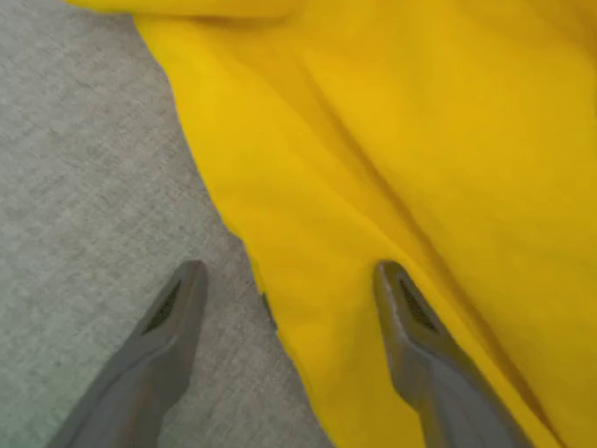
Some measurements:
Question: Find the distance between the point at column 80, row 180 and the camera.
Answer: 11 cm

Question: Find the distance between the point at column 389, row 256 and the camera.
Answer: 10 cm

Question: Find the distance between the point at column 112, row 264 and the camera.
Answer: 10 cm

Question: Find the distance between the point at column 5, row 329 and the camera.
Answer: 9 cm

